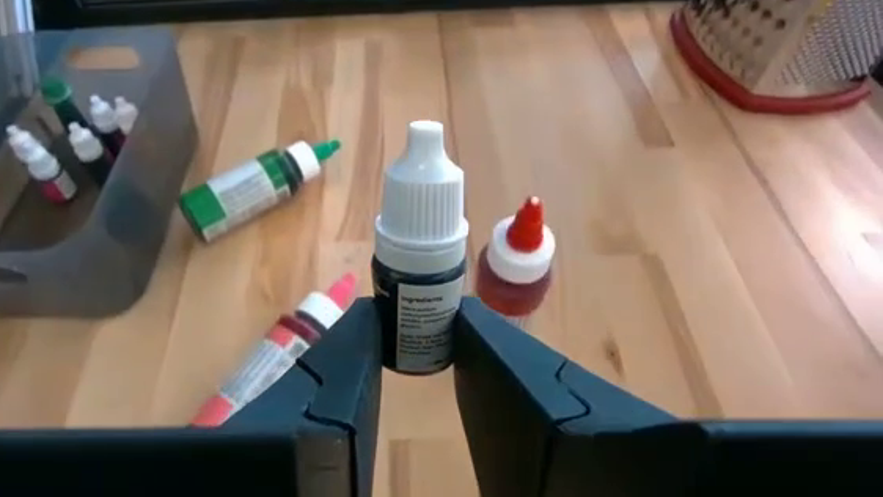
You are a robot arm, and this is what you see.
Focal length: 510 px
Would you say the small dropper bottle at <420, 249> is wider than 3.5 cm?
no
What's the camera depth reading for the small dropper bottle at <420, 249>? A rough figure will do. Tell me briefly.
About 9 cm from the camera.
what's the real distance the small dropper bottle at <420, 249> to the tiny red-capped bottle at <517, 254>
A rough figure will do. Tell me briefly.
That's roughly 14 cm.
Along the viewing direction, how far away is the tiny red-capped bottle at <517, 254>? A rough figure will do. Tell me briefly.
That's 22 cm.
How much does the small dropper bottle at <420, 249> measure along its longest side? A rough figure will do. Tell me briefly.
5 cm or so.
